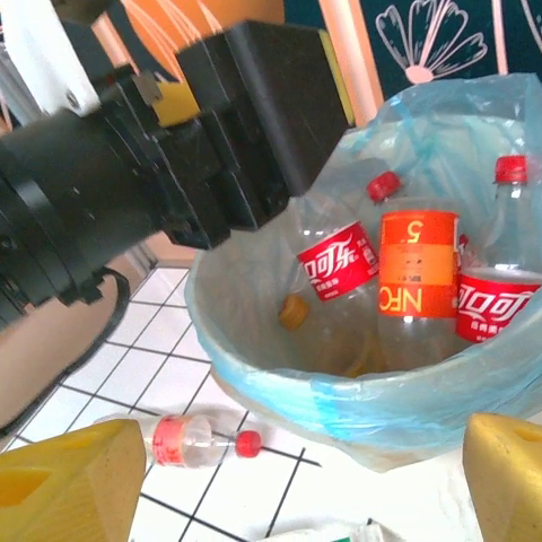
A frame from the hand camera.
the red label at 341,262 lateral side relative to the gripper - Right.
the red label at 341,262 offset from fingertips along pointing direction - 254 millimetres.
